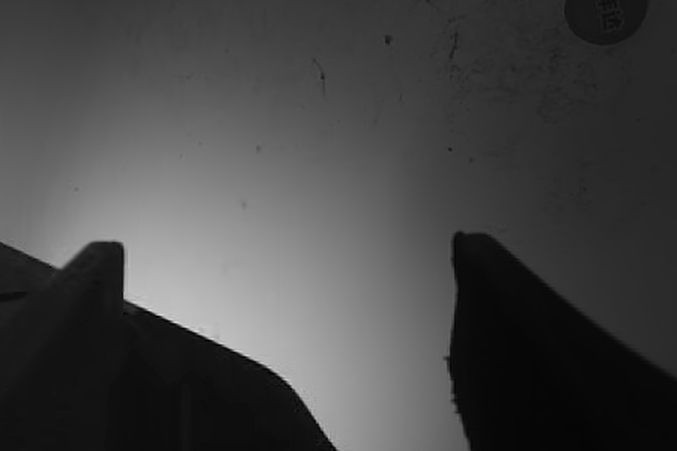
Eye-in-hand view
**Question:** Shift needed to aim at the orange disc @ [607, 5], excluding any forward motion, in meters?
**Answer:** right by 0.126 m, up by 0.004 m

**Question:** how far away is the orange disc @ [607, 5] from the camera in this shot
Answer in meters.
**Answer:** 0.286 m

